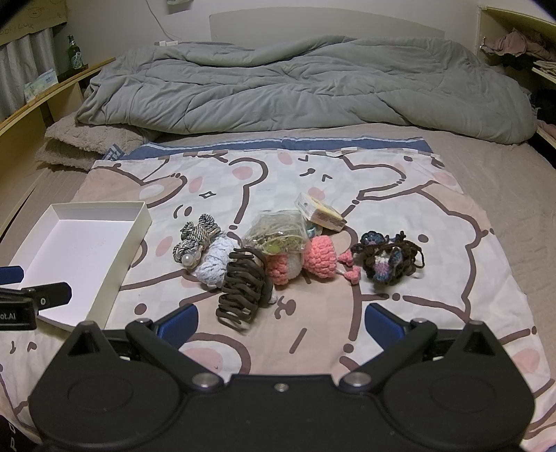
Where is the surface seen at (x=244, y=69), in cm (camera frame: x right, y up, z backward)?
(-14.9, 65.4, -82.0)

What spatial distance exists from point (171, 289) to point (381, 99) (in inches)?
30.51

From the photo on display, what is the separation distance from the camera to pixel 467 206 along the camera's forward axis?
0.419m

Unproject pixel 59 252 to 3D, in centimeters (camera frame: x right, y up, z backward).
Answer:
(-48.7, -2.3, -40.9)

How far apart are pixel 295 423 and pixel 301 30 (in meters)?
1.290

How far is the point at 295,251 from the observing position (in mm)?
327

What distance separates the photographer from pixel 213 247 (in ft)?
1.200

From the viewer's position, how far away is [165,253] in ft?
1.346

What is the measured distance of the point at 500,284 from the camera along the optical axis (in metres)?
0.311

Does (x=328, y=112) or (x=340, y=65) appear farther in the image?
(x=340, y=65)

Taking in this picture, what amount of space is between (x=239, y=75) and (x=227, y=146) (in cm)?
38.9

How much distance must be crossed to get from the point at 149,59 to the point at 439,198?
1.098 metres

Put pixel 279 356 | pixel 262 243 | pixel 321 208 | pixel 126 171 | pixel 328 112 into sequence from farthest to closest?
pixel 328 112, pixel 126 171, pixel 321 208, pixel 262 243, pixel 279 356

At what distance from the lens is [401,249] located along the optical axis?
32.2cm

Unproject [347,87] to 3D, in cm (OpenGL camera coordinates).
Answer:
(19.9, 48.3, -69.3)

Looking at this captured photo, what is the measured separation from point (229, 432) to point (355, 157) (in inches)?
23.69

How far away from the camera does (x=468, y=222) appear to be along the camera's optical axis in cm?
40.6

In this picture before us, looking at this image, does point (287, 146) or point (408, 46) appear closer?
point (287, 146)

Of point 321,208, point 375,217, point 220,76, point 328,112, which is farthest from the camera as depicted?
point 220,76

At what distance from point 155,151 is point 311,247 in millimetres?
557

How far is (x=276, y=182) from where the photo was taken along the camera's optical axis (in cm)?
52.3

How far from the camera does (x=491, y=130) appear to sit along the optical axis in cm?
65.6
